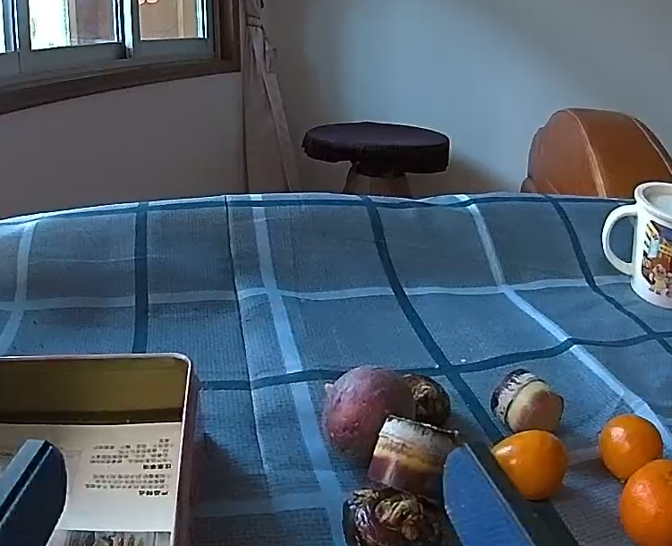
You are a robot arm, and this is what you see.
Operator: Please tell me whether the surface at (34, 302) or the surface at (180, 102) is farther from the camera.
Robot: the surface at (180, 102)
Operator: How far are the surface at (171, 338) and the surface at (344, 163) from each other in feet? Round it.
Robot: 7ft
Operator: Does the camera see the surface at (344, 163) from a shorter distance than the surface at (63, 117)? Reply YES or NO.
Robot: NO
